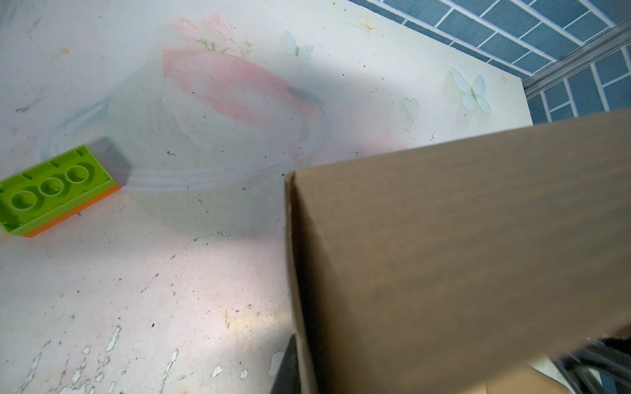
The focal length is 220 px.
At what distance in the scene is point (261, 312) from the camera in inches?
8.44

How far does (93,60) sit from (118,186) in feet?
0.389

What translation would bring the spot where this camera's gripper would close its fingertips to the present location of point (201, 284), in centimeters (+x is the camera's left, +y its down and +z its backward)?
(9.4, 0.8, -10.7)

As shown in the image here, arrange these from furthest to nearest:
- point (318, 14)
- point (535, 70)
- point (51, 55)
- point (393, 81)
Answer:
point (535, 70)
point (393, 81)
point (318, 14)
point (51, 55)

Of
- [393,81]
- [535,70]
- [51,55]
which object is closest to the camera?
[51,55]

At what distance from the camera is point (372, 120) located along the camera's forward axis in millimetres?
323

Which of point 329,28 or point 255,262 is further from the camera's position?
point 329,28

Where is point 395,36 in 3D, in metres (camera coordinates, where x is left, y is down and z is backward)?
(-0.153, -0.288, -0.382)

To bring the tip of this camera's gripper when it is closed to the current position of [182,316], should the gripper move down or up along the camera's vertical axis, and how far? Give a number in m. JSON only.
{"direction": "down", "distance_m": 0.030}

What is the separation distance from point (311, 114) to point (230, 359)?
266 mm

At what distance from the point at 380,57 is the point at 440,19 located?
0.163 meters

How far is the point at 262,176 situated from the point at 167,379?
0.186 metres

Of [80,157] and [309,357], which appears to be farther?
[80,157]

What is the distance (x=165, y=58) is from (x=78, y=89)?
0.079 metres

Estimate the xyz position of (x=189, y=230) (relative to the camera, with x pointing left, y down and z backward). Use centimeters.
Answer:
(10.8, 1.3, -20.5)

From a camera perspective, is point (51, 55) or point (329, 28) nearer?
point (51, 55)

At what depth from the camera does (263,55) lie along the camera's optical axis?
27.3 cm

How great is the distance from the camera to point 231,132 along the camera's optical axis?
238 millimetres

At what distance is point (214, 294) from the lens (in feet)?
0.665

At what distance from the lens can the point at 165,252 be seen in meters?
0.195

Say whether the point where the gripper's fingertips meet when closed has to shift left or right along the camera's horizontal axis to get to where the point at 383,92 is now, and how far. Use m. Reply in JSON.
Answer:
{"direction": "right", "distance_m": 0.120}

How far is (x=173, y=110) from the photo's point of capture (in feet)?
0.723

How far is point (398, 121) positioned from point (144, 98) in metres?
0.326

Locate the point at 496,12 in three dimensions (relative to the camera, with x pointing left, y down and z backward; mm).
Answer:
(-339, -339, -397)

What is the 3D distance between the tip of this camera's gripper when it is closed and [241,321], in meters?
0.134

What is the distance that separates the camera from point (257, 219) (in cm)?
23.1

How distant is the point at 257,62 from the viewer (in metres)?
0.268
